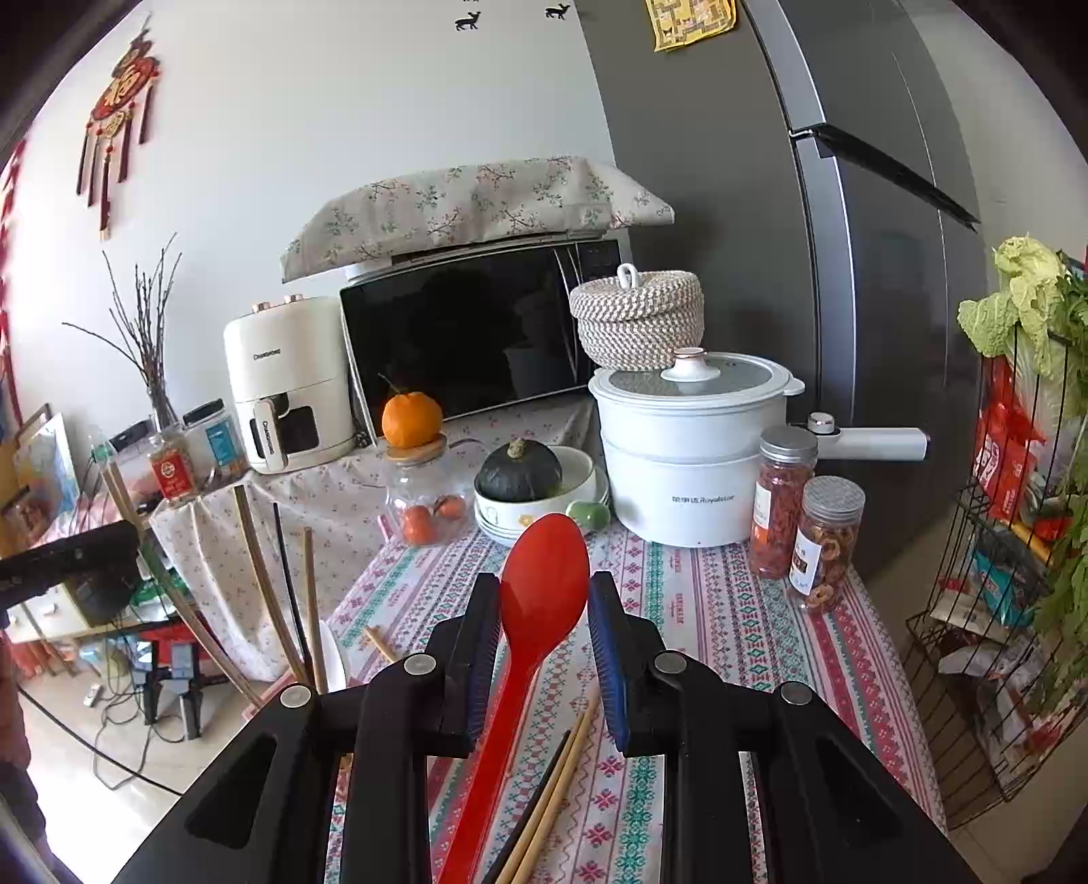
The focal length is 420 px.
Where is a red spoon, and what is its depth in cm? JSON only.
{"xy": [545, 572], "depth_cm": 12.0}
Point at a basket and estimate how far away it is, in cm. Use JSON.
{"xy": [636, 317], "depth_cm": 43.0}
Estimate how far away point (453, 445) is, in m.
0.561
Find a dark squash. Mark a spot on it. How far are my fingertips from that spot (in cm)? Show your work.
Where the fingertips would meet: pixel (550, 594), depth ≈ 12.9 cm
Dark squash: pixel (523, 470), depth ≈ 48.5 cm
Ahead = object depth - fingertip depth = 48.5 - 12.9 = 35.6 cm
Right of the fingertips ≈ -2.8 cm
Down from the fingertips ≈ -4.5 cm
Straight-line distance = √(ahead² + right² + down²) = √(35.6² + (-2.8)² + (-4.5)²) = 36.0 cm
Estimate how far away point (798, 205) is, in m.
0.413
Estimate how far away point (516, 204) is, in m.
0.525
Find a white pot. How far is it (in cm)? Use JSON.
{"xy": [681, 431], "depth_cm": 37.6}
